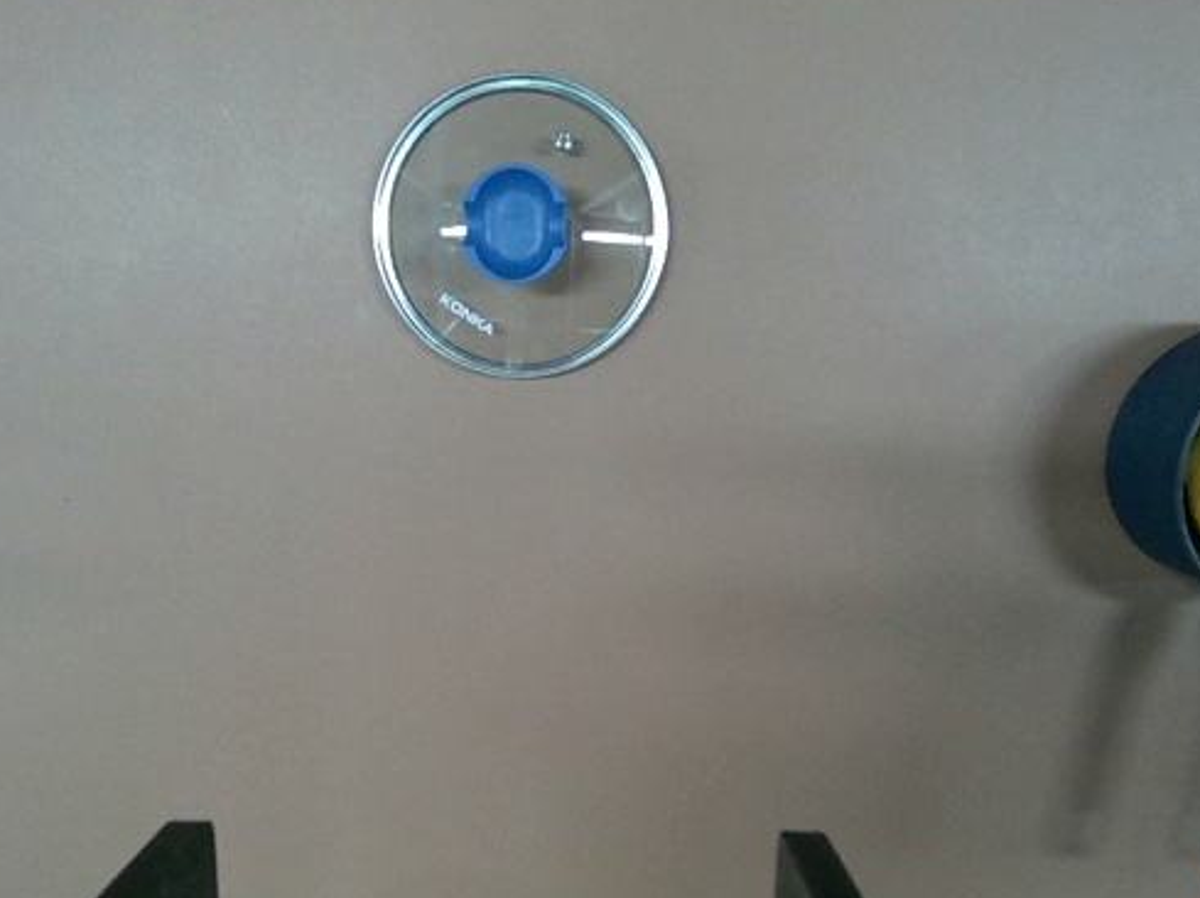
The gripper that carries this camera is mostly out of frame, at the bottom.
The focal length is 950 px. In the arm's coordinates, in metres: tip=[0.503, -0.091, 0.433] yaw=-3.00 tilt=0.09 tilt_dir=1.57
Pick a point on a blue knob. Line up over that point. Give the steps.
Blue knob: at (514, 207)
Where the gripper would land: (550, 499)
Offset right in the picture ≈ -0.016 m
Offset up in the picture ≈ 0.167 m
Picture right, in the arm's axes = (cos(yaw), sin(yaw)) = (cos(-3.00), sin(-3.00)) = (-0.990, -0.141)
Picture up, in the arm's axes = (-sin(yaw), cos(yaw)) = (0.141, -0.990)
Move = offset right · picture right + offset up · picture up = -0.016 · (-0.990, -0.141) + 0.167 · (0.141, -0.990) = (0.039, -0.163) m
New position = tip + move = (0.503, -0.091) + (0.039, -0.163) = (0.542, -0.254) m
Distance to move = √(0.039² + (-0.163)²) = 0.168 m
Lined up to begin with (within 0.02 m)? 0.168 ≥ 0.02, so no
